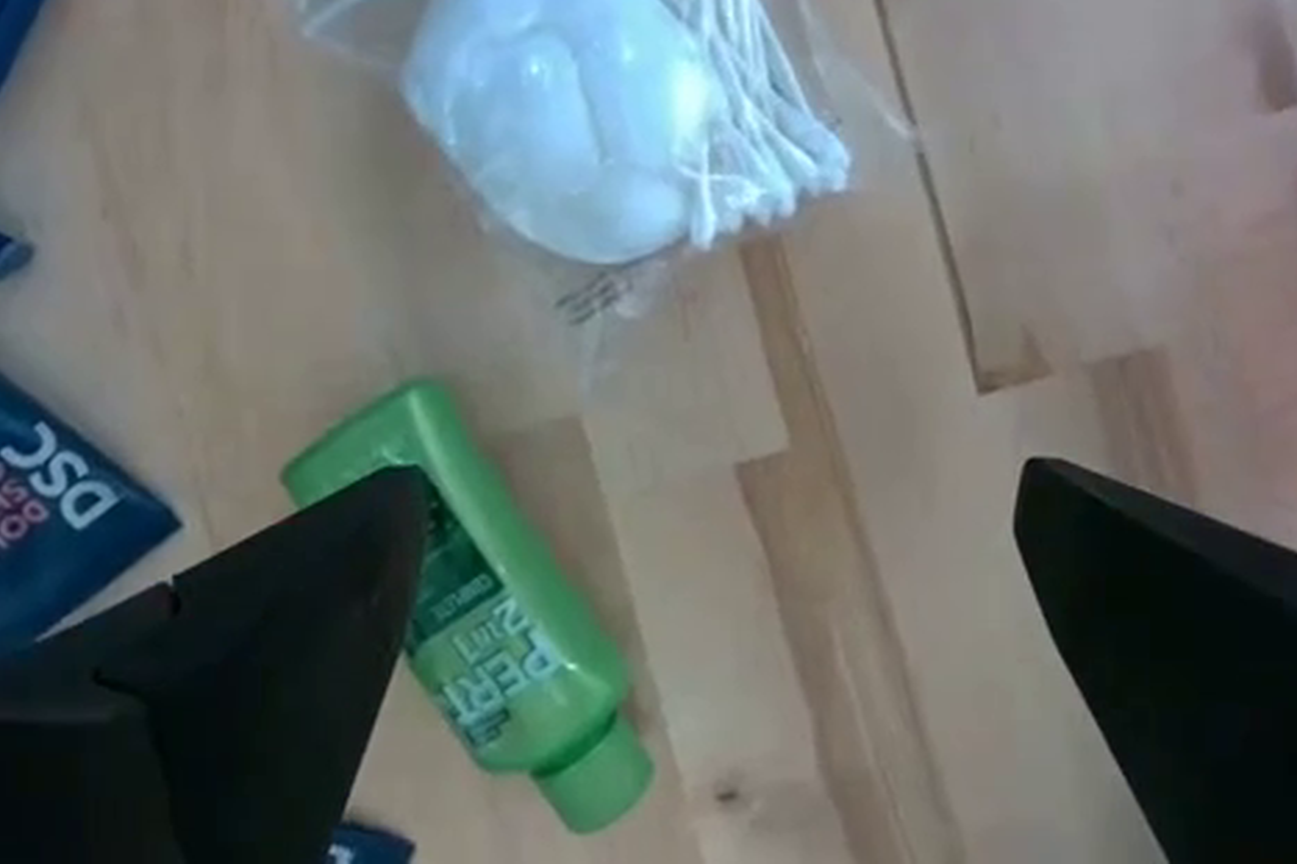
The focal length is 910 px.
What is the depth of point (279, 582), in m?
0.076
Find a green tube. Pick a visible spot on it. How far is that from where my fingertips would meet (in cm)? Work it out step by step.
Where the fingertips would meet: at (745, 515), depth ≈ 10.9 cm
Green tube: at (515, 659), depth ≈ 17.7 cm
Forward = object depth − fingertip depth = 17.7 − 10.9 = 6.8 cm
Right of the fingertips ≈ -3.8 cm
Down from the fingertips ≈ 4.0 cm
Straight-line distance = √(forward² + right² + down²) = √(6.8² + (-3.8)² + 4.0²) = 8.8 cm
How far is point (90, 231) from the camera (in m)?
0.201
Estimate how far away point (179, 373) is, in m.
0.202
